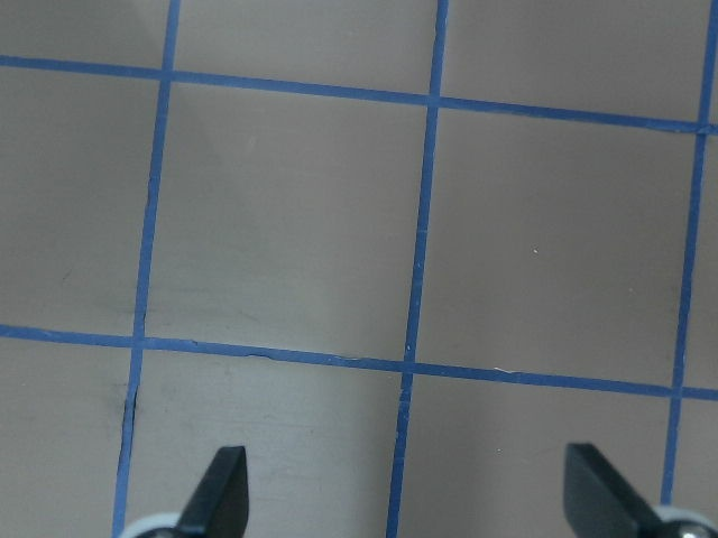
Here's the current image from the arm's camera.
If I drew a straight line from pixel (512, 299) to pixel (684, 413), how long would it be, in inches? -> 7.3in.
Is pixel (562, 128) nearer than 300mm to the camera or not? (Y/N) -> N.
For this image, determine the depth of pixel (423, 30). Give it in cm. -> 46.7cm.
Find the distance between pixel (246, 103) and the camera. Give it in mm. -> 464mm.
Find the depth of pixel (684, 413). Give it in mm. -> 462mm.
